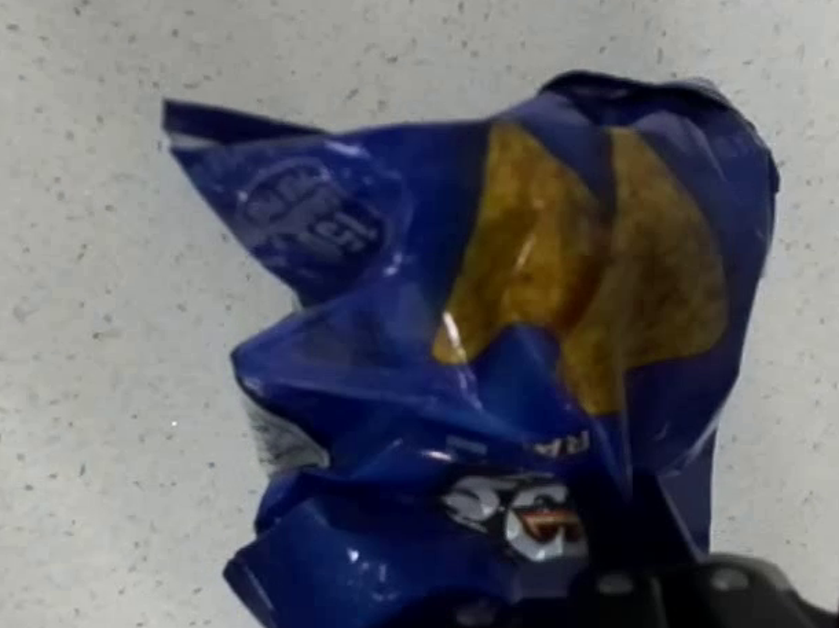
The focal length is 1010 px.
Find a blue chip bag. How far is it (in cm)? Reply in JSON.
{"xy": [517, 252], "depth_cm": 13.0}
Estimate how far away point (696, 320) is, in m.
0.145
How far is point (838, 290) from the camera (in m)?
0.378
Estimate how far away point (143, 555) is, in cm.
32.1
